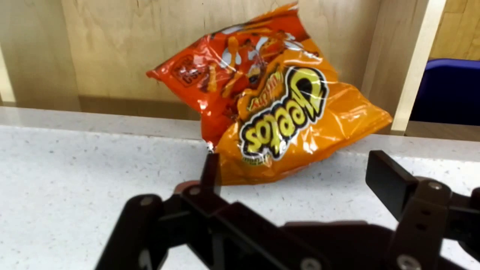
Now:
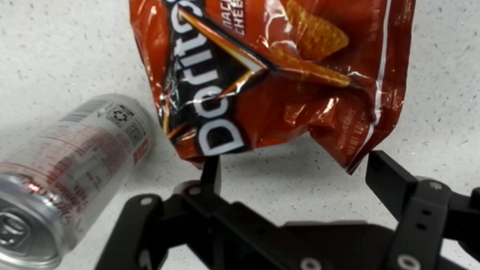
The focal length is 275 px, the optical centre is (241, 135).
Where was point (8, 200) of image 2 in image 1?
out of view
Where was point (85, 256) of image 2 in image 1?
out of view
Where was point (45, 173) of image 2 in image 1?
out of view
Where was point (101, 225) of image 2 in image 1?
out of view
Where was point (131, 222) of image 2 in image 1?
on the gripper
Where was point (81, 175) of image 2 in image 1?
out of view
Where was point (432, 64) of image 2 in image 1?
out of view
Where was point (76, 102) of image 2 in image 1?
out of view
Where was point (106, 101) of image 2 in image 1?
out of view
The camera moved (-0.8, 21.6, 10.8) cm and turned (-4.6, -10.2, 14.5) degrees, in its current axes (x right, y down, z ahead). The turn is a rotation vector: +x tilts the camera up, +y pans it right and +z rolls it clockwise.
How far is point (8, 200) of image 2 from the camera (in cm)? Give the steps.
In image 1: out of view, so can't triangulate
Depth by eye ≈ 11.2 cm
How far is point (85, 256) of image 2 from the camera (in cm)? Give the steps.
In image 1: out of view, so can't triangulate
Depth by eye ≈ 29.7 cm
